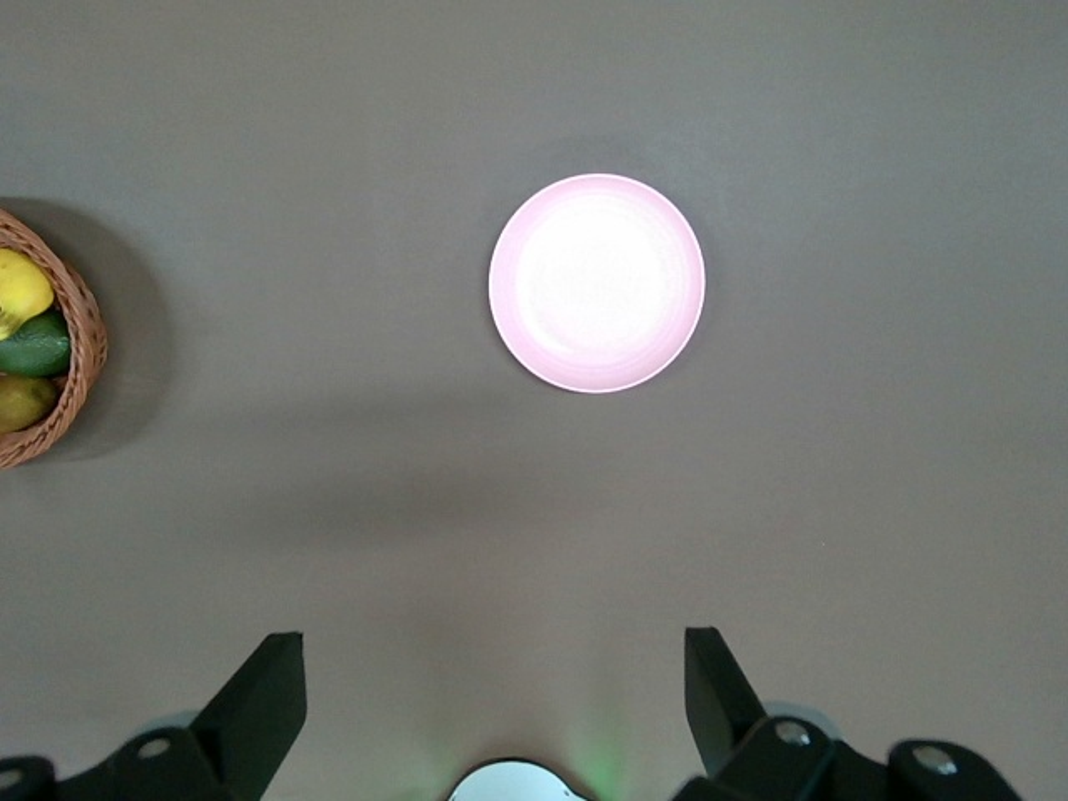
(1) To centre the banana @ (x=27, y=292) by extending the frame, which side should I extend, right or left?
Solution: left
(2) To keep the banana in view, which half of the photo should you cover, the left or right?
Solution: right
(3) To slide the basket @ (x=75, y=301) to the horizontal centre of the photo, which way should it move, left or right?
Solution: right
(4) To tow the green avocado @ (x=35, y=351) further from the centre of the photo, which side of it should the rope be tied to, left or right?
Solution: left
(5) To protect a centred gripper from the green avocado, on which side should a bumper pad go, left or right?
Solution: left
